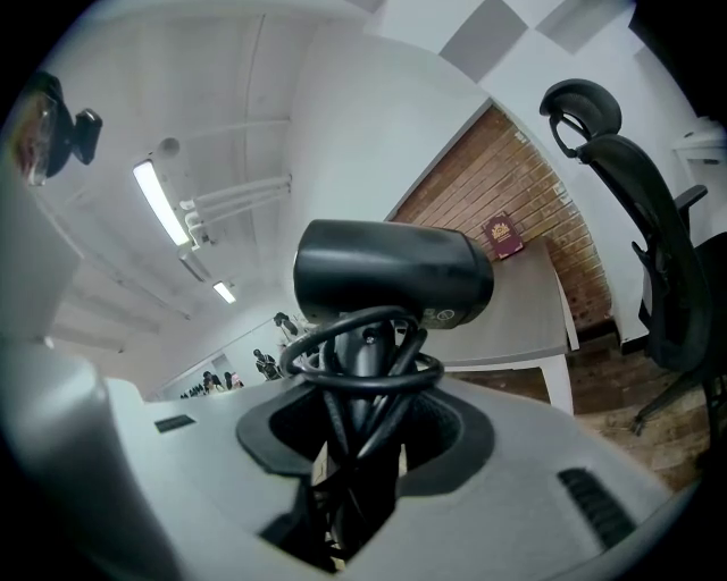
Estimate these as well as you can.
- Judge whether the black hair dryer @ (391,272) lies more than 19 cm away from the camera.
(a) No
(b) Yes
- a
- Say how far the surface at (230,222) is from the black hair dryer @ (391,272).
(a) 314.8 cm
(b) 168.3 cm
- a
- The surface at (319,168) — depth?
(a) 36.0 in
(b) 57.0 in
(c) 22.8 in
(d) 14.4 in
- b
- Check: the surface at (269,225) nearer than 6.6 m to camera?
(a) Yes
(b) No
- a
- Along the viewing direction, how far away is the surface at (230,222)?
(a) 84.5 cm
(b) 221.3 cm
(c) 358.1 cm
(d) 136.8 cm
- b
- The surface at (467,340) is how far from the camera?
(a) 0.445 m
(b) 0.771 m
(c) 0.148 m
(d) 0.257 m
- a
